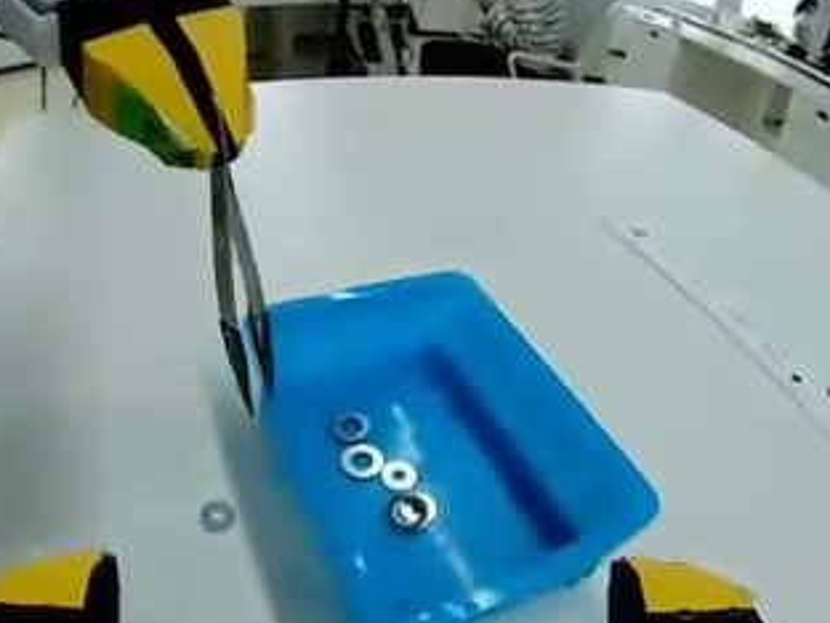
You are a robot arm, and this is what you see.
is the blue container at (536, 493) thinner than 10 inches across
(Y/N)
Y.
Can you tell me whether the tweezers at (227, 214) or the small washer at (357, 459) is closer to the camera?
The tweezers sits closer.
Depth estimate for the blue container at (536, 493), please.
I'd estimate 24.6 centimetres.
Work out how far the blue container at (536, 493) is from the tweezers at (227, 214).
That's roughly 18.7 centimetres.
